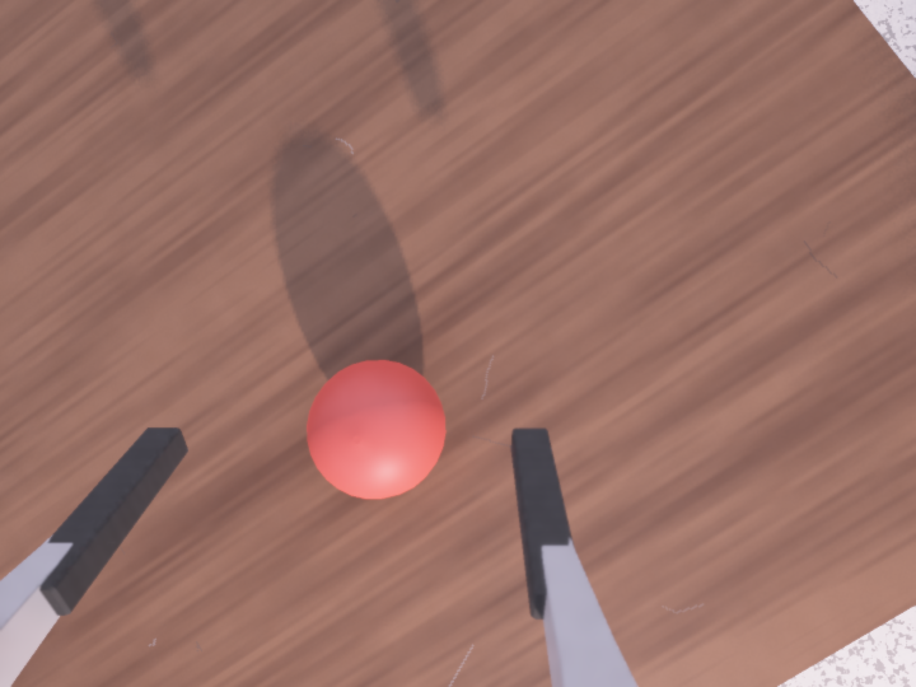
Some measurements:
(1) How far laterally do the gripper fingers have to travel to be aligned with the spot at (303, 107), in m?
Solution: 0.029 metres left
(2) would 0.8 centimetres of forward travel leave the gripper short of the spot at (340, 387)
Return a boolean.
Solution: True
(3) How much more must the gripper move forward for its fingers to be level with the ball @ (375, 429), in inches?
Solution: 0.3 inches
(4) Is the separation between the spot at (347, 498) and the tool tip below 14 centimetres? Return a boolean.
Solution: True
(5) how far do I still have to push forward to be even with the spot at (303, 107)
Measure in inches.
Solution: 3.9 inches
